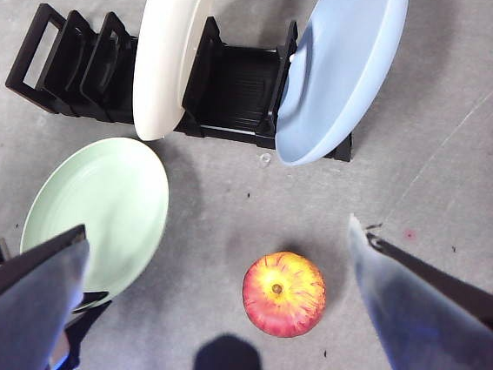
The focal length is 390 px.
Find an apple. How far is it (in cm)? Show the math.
Location: (283, 289)
Opposite edges: (283, 252), (283, 336)
Apparent size = 336 − 252 = 84 px
Real size ≈ 6.7 cm
Distance from the camera = focal length × real size / apparent size = 390 × 6.7 / 84 = 31.1 cm
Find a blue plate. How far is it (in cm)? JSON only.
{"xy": [349, 43], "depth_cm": 34.8}
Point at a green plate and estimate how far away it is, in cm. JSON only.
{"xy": [109, 187], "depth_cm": 47.1}
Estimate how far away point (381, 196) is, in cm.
38.3
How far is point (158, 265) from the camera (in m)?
0.43
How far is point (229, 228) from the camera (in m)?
0.42
